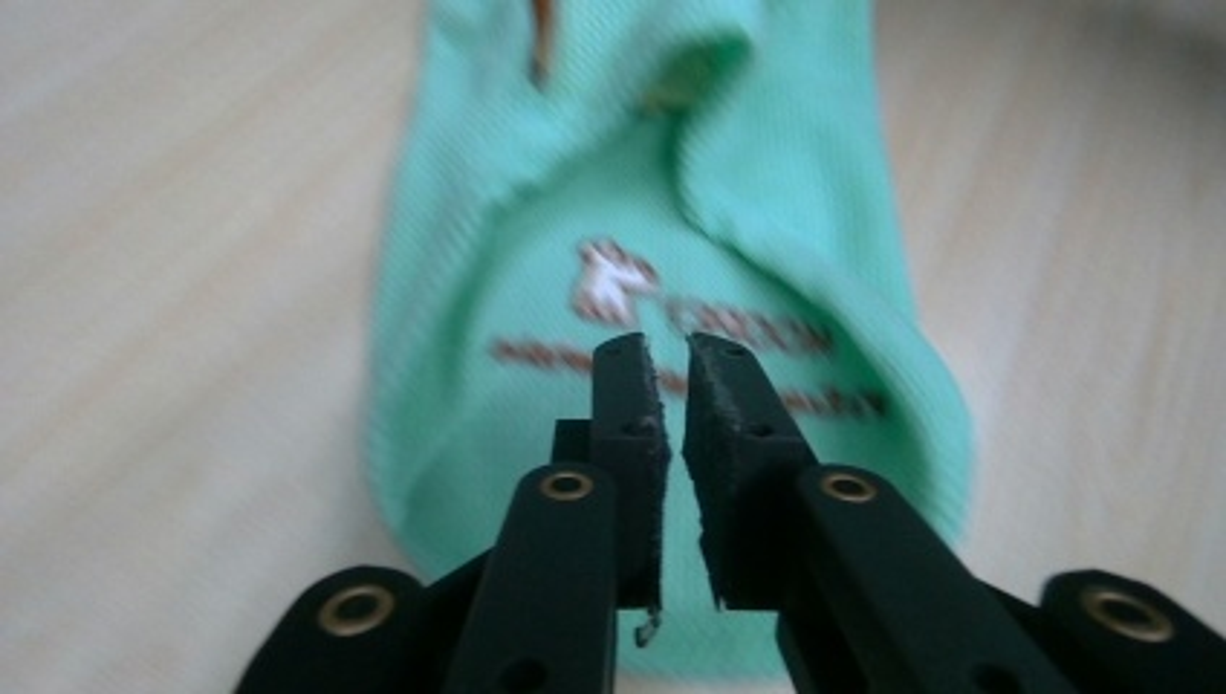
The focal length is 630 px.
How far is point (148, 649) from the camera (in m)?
0.122
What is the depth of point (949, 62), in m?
0.211
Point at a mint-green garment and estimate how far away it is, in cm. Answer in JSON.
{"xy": [649, 195], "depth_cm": 16.7}
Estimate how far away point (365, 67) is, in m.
0.181
